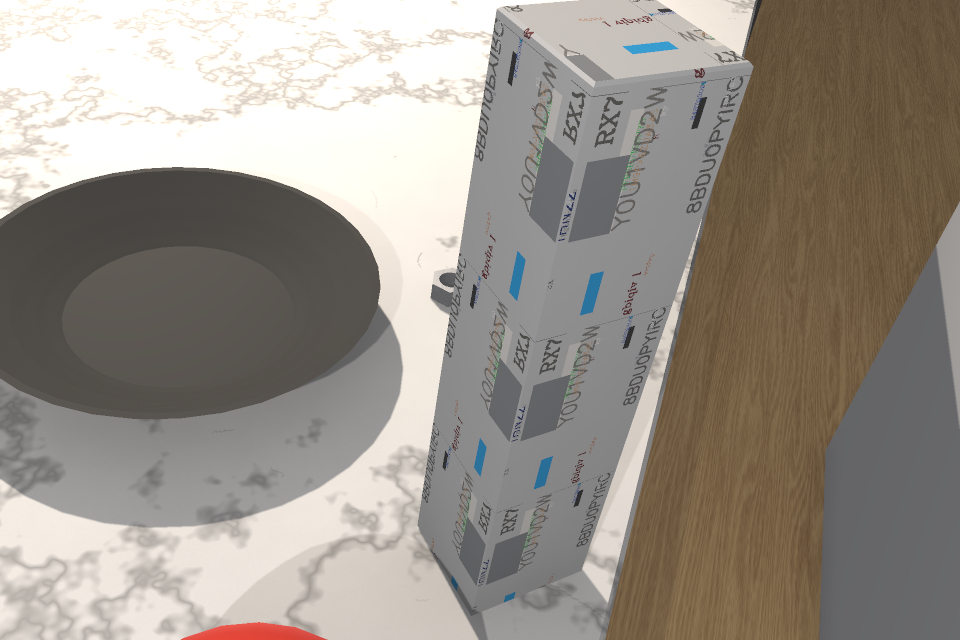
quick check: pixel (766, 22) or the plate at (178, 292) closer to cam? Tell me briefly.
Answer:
The plate at (178, 292), by the look of it.
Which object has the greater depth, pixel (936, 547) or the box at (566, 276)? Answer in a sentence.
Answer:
Pixel (936, 547) is deeper.
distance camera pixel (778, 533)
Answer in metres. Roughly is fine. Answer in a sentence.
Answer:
I'd say 1.20 meters.
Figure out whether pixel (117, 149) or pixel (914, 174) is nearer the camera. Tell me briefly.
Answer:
Going with pixel (117, 149).
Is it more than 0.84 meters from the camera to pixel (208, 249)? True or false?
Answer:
False.
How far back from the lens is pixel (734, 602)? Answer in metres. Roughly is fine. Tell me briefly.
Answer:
Around 1.11 meters.
